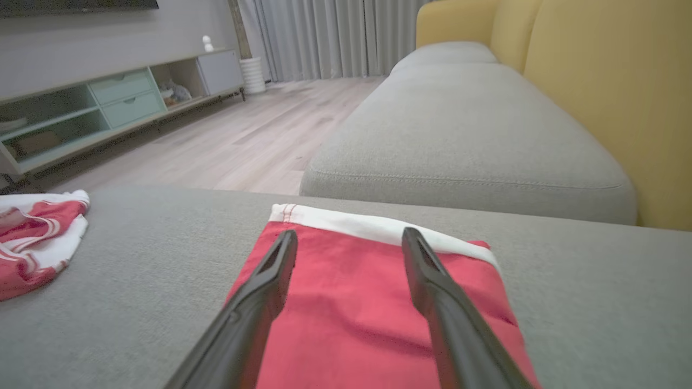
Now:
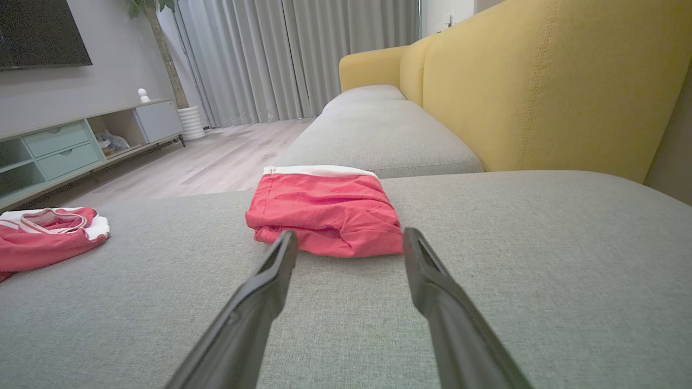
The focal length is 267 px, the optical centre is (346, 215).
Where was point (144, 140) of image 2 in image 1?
[205, 92]
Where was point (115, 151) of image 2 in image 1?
[177, 102]
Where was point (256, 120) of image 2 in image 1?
[318, 75]
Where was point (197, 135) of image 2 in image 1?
[257, 89]
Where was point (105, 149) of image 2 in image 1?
[167, 99]
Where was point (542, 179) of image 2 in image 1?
out of view
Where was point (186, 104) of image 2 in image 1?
[249, 54]
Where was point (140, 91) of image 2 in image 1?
[205, 38]
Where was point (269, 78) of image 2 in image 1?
[336, 28]
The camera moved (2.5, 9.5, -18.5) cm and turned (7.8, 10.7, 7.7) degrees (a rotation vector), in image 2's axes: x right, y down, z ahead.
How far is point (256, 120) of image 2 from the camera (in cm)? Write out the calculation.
In image 1: (318, 75)
Lens distortion: small
With the camera's turn undone = (318, 75) rotated by (-7.8, -10.7, -7.7) degrees = (253, 122)
Parallax in x = 253 − 256 = -3 px, too small to triangulate
Estimated depth ≈ 368.8 cm
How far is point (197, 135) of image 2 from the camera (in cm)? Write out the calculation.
In image 1: (257, 89)
Lens distortion: small
With the camera's turn undone = (257, 89) rotated by (-7.8, -10.7, -7.7) degrees = (189, 139)
Parallax in x = 189 − 197 = -8 px, too small to triangulate
Estimated depth ≈ 310.5 cm
